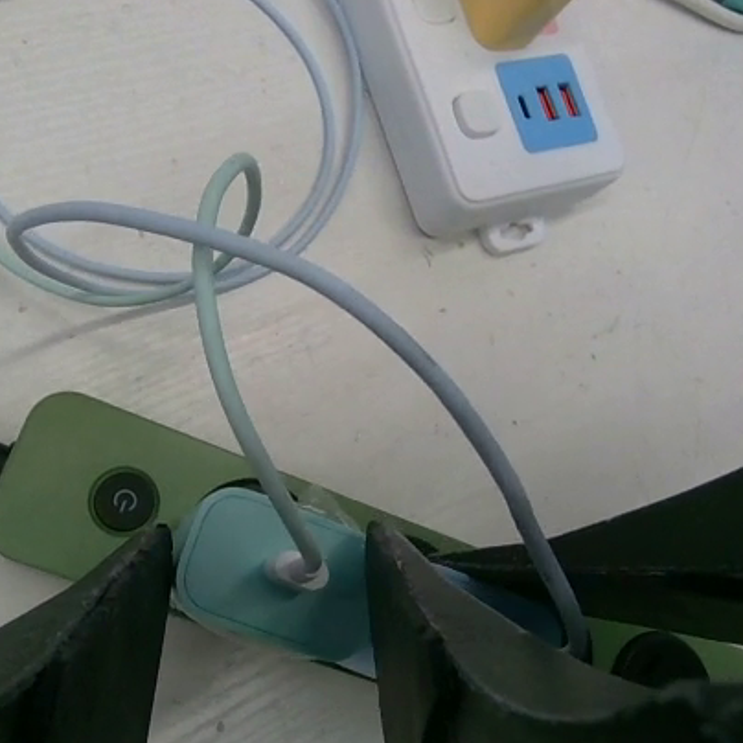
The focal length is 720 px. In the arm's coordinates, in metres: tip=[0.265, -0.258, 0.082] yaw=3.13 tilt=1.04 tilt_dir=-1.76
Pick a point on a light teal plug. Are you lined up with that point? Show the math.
Light teal plug: at (241, 569)
Spot straight below the gripper: (270, 536)
Error right in the image ≈ -0.005 m
Error up in the image ≈ -0.007 m
Image right, in the arm's axes = (cos(yaw), sin(yaw)) = (cos(3.13), sin(3.13)) = (-1.000, 0.012)
Image up, in the arm's axes = (-sin(yaw), cos(yaw)) = (-0.012, -1.000)
Move = error right × image right + error up × image up = -0.005 × (-1.000, 0.012) + (-0.007) × (-0.012, -1.000) = (0.005, 0.007) m
Target = tip + move = (0.265, -0.258) + (0.005, 0.007) = (0.270, -0.251) m
Distance to move = √(0.005² + 0.007²) = 0.009 m
Lined up (within 0.02 m)? 0.009 < 0.02, so yes
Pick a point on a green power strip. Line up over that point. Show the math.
Green power strip: at (59, 491)
Spot straight below the gripper: (270, 536)
Error right in the image ≈ -0.043 m
Error up in the image ≈ 0.011 m
Image right, in the arm's axes = (cos(yaw), sin(yaw)) = (cos(3.13), sin(3.13)) = (-1.000, 0.012)
Image up, in the arm's axes = (-sin(yaw), cos(yaw)) = (-0.012, -1.000)
Move = error right × image right + error up × image up = -0.043 × (-1.000, 0.012) + 0.011 × (-0.012, -1.000) = (0.043, -0.012) m
Target = tip + move = (0.265, -0.258) + (0.043, -0.012) = (0.308, -0.270) m
Distance to move = √(0.043² + (-0.012)²) = 0.045 m
Lined up to begin with (within 0.02 m)? 0.045 ≥ 0.02, so no
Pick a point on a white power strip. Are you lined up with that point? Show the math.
White power strip: at (484, 129)
Spot straight below the gripper: (270, 536)
Error right in the image ≈ 0.081 m
Error up in the image ≈ 0.131 m
Image right, in the arm's axes = (cos(yaw), sin(yaw)) = (cos(3.13), sin(3.13)) = (-1.000, 0.012)
Image up, in the arm's axes = (-sin(yaw), cos(yaw)) = (-0.012, -1.000)
Move = error right × image right + error up × image up = 0.081 × (-1.000, 0.012) + 0.131 × (-0.012, -1.000) = (-0.083, -0.130) m
Target = tip + move = (0.265, -0.258) + (-0.083, -0.130) = (0.182, -0.388) m
Distance to move = √((-0.083)² + (-0.130)²) = 0.154 m
Lined up (within 0.02 m)? 0.154 ≥ 0.02, so no
